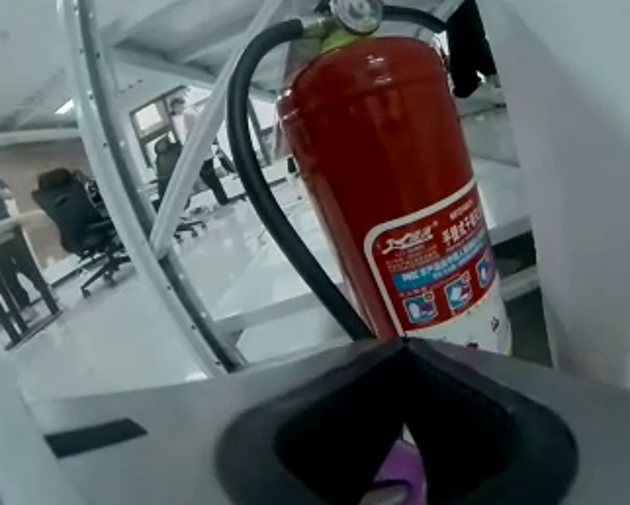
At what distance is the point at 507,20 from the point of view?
144 millimetres

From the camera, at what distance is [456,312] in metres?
0.19

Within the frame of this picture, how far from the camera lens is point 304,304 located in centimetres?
41.3

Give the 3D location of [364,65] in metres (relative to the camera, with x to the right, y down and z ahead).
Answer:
(0.024, -0.108, 0.149)

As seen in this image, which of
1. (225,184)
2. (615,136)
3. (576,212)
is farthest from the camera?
(225,184)

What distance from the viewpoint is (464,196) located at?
170 mm

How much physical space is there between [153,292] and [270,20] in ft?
1.11

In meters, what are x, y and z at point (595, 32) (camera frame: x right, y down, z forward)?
(0.137, -0.110, 0.077)

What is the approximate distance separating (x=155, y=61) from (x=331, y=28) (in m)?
0.40

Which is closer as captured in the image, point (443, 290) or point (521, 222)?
point (443, 290)

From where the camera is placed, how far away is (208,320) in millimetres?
422

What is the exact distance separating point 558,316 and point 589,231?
142 millimetres

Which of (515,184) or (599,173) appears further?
(515,184)

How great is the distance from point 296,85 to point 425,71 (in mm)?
83

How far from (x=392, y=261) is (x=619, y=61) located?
0.17m

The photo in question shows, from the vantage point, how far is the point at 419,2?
0.49m

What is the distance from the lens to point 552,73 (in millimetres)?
126

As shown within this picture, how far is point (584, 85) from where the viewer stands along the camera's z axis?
0.10 m

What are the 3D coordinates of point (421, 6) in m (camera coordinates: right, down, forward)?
(0.216, -0.577, 0.513)

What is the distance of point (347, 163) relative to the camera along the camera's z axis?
17.4 cm

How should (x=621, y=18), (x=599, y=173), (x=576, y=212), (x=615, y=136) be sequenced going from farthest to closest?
(x=576, y=212)
(x=599, y=173)
(x=615, y=136)
(x=621, y=18)

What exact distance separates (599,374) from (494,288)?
6.32 inches

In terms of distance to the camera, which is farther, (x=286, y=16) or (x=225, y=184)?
(x=225, y=184)
